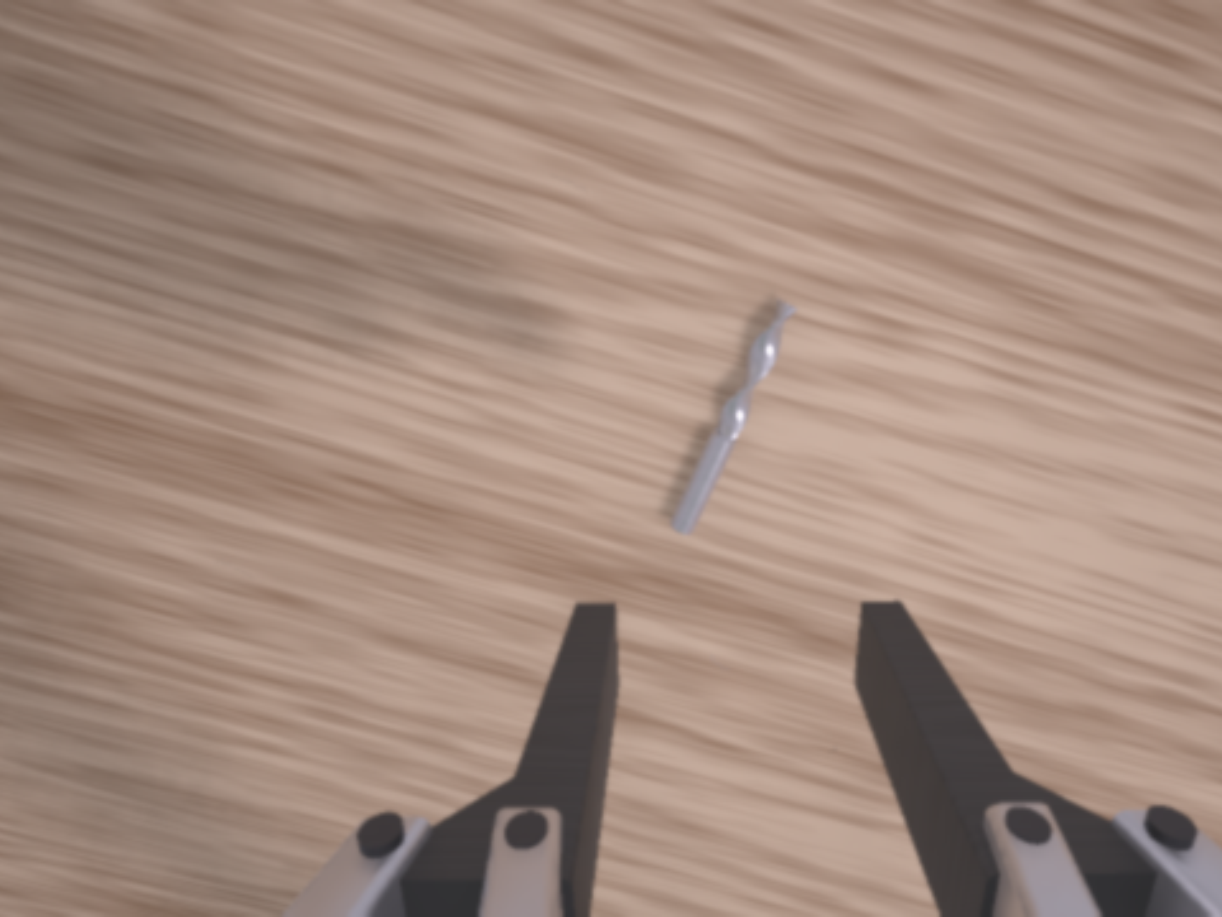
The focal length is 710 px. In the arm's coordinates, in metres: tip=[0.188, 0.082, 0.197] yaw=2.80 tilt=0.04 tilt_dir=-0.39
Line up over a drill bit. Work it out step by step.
Drill bit: pixel (729, 424)
Spot straight below the gripper: (725, 445)
Gap right in the picture ≈ 0.002 m
Gap up in the picture ≈ 0.007 m
Picture right, in the arm's axes = (cos(yaw), sin(yaw)) = (cos(2.80), sin(2.80)) = (-0.942, 0.335)
Picture up, in the arm's axes = (-sin(yaw), cos(yaw)) = (-0.335, -0.942)
Move = gap right × picture right + gap up × picture up = 0.002 × (-0.942, 0.335) + 0.007 × (-0.335, -0.942) = (-0.004, -0.006) m
Target = tip + move = (0.188, 0.082) + (-0.004, -0.006) = (0.184, 0.076) m
Length of the move = √((-0.004)² + (-0.006)²) = 0.007 m
Lined up before the move (within 0.02 m)? 0.007 < 0.02, so yes
